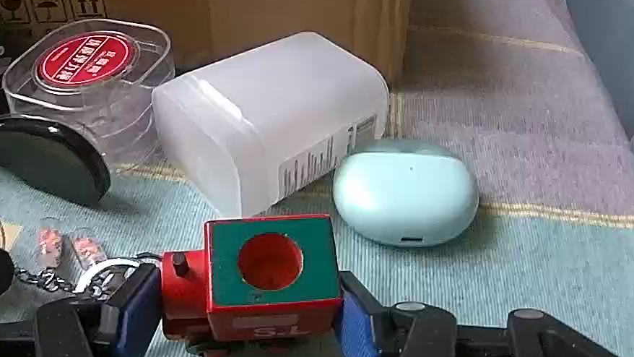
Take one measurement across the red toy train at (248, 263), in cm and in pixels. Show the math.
Actual span: about 3.1 cm
Edges: (245, 219), (254, 341)
Span in pixels = sqrt((254 - 245)^2 + (341 - 219)^2) = 122 px
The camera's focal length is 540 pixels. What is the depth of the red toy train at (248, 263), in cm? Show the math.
Distance = focal length * actual span / span in pixels = 540 * 3.1 / 122 = 13.7 cm
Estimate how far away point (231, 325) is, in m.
0.127
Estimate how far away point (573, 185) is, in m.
0.225
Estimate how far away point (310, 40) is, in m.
0.245
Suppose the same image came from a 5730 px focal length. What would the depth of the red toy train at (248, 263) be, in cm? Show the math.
Distance = focal length * actual span / span in pixels = 5730 * 3.1 / 122 = 145.6 cm
